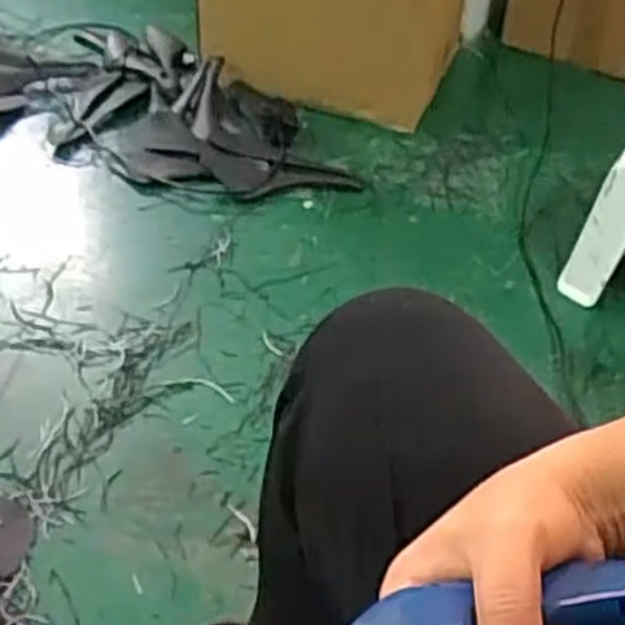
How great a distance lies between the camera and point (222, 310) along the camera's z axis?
1.14 m

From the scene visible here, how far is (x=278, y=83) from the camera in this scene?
144.8cm

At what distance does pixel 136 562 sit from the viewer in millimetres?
870

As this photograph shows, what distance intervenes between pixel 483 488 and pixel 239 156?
101.3 cm

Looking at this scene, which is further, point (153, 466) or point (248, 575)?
point (153, 466)

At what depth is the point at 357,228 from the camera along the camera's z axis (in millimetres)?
1263

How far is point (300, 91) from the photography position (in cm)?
145.6

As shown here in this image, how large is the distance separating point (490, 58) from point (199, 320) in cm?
78.1

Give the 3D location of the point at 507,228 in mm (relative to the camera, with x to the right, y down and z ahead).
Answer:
(267, -112, 1274)

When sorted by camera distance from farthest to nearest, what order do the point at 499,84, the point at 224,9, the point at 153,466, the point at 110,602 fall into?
the point at 499,84
the point at 224,9
the point at 153,466
the point at 110,602

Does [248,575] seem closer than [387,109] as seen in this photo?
Yes

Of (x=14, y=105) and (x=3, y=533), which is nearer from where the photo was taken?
(x=3, y=533)

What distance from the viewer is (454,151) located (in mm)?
1415

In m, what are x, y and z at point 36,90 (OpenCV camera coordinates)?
(-0.418, -0.334, 1.432)

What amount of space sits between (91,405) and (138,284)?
19.4 centimetres

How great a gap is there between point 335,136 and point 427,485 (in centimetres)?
100.3

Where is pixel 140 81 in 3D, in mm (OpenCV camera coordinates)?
(-266, -355, 1463)

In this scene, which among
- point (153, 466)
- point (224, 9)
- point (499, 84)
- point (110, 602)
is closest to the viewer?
point (110, 602)

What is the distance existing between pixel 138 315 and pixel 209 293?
0.10m

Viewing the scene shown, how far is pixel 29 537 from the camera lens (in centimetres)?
88.0

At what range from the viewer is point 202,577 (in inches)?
33.97

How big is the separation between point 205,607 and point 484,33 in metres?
1.15

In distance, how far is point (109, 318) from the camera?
110.6cm
